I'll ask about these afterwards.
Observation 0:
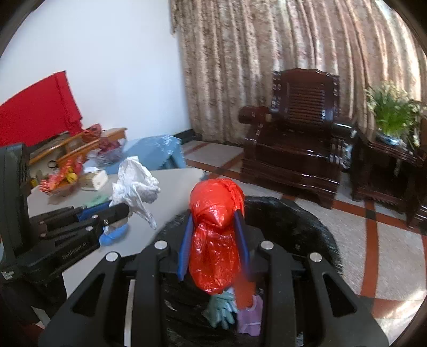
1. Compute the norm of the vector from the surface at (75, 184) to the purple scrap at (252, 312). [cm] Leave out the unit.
81.5
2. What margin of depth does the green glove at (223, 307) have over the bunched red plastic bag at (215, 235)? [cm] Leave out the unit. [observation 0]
21.6
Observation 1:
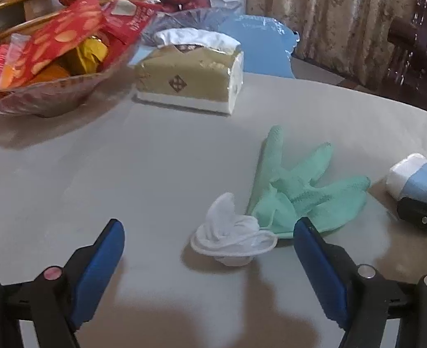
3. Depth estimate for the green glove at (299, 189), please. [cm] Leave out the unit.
18.0
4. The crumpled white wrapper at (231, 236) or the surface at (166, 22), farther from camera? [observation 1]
surface at (166, 22)
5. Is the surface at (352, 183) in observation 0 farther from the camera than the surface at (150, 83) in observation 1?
yep
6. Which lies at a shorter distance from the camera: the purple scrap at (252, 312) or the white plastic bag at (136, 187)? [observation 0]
white plastic bag
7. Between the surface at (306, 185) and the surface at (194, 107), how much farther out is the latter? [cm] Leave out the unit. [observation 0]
142.8
